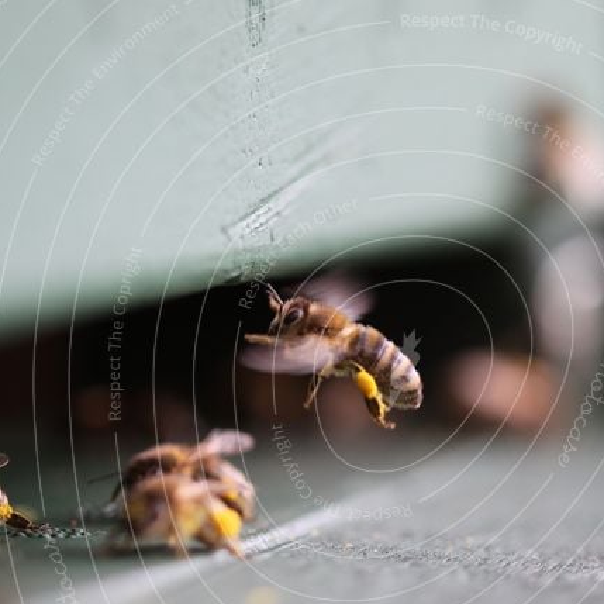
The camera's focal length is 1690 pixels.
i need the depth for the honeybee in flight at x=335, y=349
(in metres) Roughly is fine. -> 0.12
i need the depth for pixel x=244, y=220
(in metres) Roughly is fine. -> 0.12
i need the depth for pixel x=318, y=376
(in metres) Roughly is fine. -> 0.12
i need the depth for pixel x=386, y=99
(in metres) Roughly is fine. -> 0.13
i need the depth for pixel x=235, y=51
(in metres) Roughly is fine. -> 0.12
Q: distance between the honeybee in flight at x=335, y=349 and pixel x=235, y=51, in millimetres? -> 23
